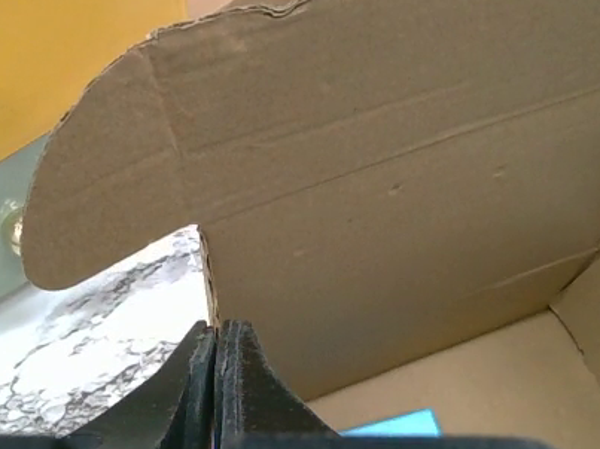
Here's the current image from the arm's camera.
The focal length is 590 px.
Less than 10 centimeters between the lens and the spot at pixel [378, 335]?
no
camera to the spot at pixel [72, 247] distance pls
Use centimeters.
13.1 centimeters
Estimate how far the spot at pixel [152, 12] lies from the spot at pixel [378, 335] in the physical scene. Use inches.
6.5 inches
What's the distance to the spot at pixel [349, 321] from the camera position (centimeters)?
22.0 centimeters
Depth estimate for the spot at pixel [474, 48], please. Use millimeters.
146 millimeters
